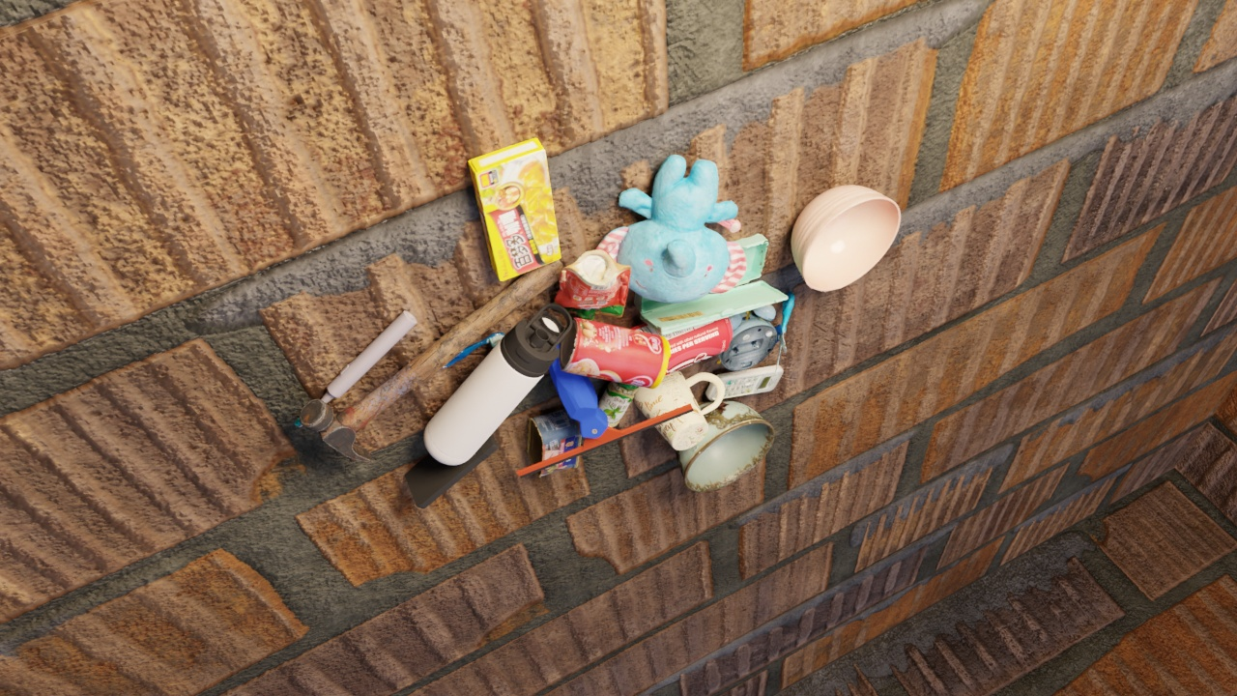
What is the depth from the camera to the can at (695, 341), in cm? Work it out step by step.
Edges: (670, 355), (733, 333)
Actual size across the view ~ 8.7 cm
Apparent size = sqrt((733 - 670)**2 + (355 - 333)**2) = 67 px
Focal length ~ 890 px
Distance = focal length * actual size / apparent size = 890 * 8.7 / 67 = 115.6 cm
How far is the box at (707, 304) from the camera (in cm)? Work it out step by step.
Edges: (640, 308), (762, 269)
Actual size across the view ~ 16.2 cm
Apparent size = sqrt((762 - 640)**2 + (308 - 269)**2) = 128 px
Distance = focal length * actual size / apparent size = 890 * 16.2 / 128 = 112.6 cm
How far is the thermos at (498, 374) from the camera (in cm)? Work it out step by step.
Edges: (564, 308), (434, 458)
Actual size across the view ~ 23.9 cm
Apparent size = sqrt((564 - 434)**2 + (458 - 308)**2) = 198 px
Distance = focal length * actual size / apparent size = 890 * 23.9 / 198 = 107.4 cm
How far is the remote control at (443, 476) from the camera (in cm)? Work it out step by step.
Edges: (413, 501), (494, 436)
Actual size across the view ~ 13.4 cm
Apparent size = sqrt((494 - 413)**2 + (501 - 436)**2) = 104 px
Distance = focal length * actual size / apparent size = 890 * 13.4 / 104 = 114.7 cm
